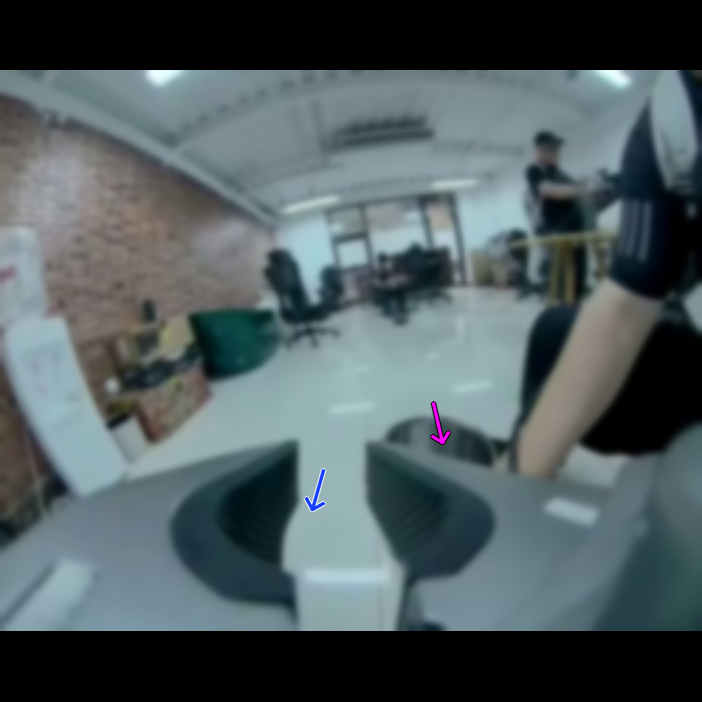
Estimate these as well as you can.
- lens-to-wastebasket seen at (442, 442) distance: 0.5 metres.
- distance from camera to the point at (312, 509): 0.6 metres.
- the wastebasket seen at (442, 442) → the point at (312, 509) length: 0.5 metres.
